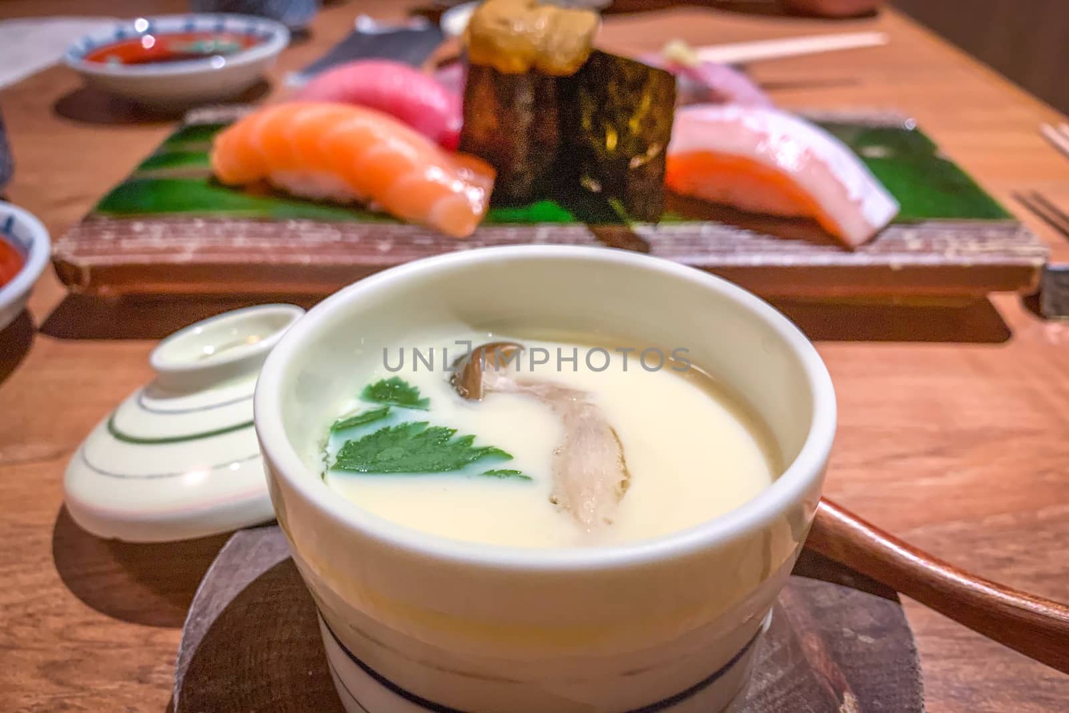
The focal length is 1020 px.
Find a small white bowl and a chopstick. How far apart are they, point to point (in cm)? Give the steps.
Small white bowl: at (181, 71), depth ≈ 34.9 cm
Chopstick: at (789, 47), depth ≈ 41.1 cm
Offset across the image ≈ 22.5 cm
Depth offset = 41.1 − 34.9 = 6.2 cm
Total distance = √(offset across the image² + depth offset²) = √(22.5² + 6.2²) = 23.3 cm
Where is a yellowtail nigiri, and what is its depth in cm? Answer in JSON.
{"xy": [776, 169], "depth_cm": 26.4}
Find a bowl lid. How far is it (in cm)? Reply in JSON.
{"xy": [182, 438], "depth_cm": 17.8}
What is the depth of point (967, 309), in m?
0.25
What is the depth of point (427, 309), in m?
0.16
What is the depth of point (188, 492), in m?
0.17
